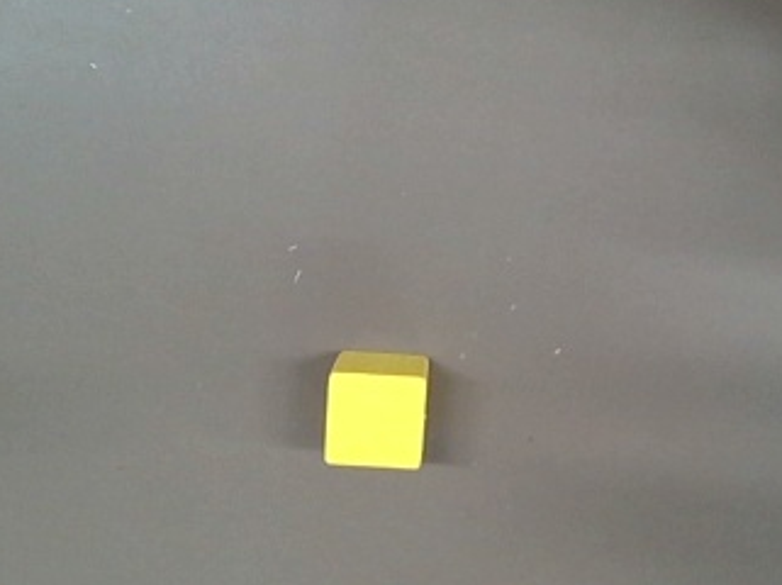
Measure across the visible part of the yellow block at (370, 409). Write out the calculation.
Real span ≈ 5.0 cm
Edge pixels: (326, 406), (426, 414)
Span in pixels = √((426 - 326)² + (414 - 406)²) = 100 px
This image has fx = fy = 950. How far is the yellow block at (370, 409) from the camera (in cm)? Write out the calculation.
Depth = focal length × real span / span in pixels = 950 × 5.0 / 100 = 47.5 cm
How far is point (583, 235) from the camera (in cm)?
51.5
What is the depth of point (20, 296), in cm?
51.7
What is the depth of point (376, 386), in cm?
47.6
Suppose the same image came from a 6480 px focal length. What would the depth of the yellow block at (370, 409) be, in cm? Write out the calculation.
Depth = focal length × real span / span in pixels = 6480 × 5.0 / 100 = 324.0 cm
